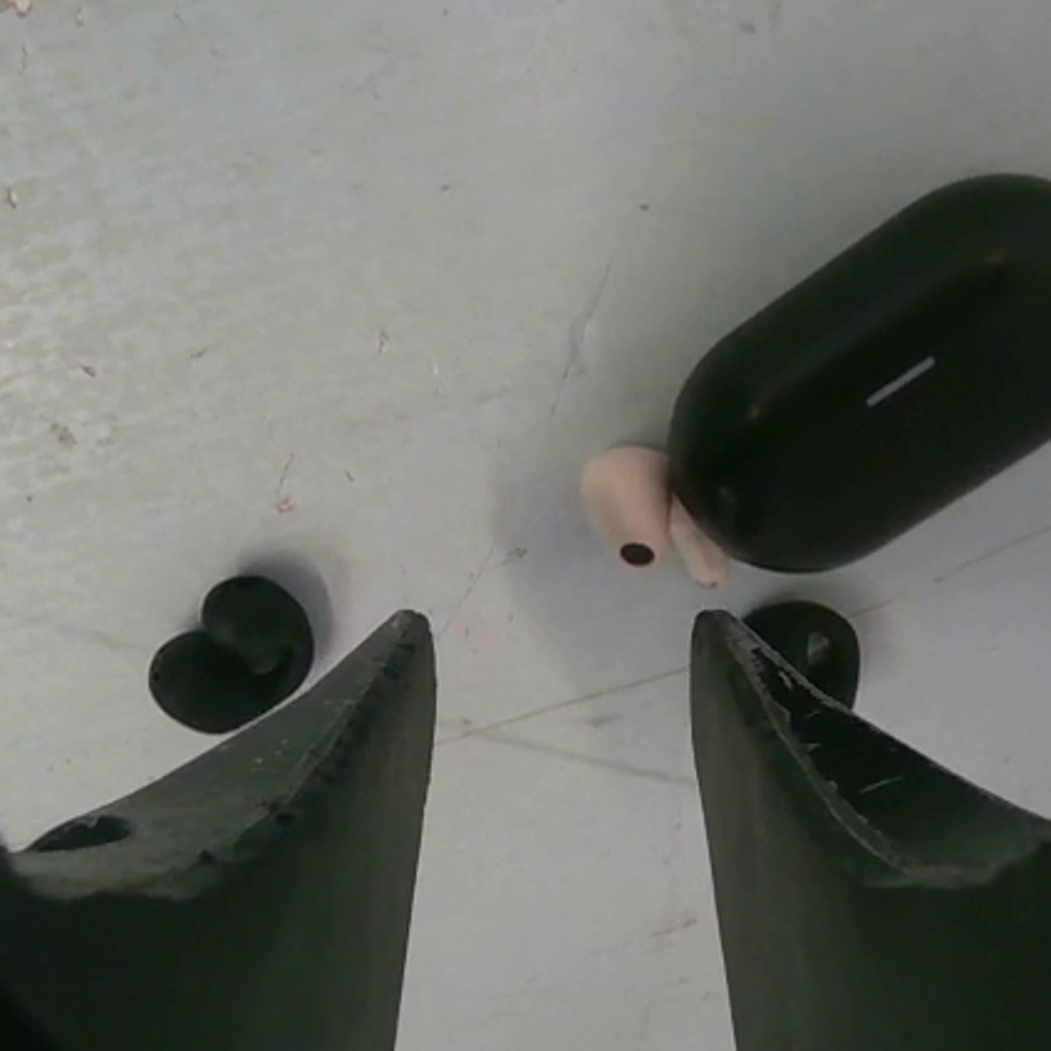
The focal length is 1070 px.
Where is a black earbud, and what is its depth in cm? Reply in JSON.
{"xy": [229, 653], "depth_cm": 16.7}
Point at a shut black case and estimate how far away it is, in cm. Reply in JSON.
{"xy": [903, 375], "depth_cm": 13.7}
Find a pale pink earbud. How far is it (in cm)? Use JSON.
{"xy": [630, 506], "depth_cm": 15.4}
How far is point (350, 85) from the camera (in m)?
0.134
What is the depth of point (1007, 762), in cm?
20.7
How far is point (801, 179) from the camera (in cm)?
14.6
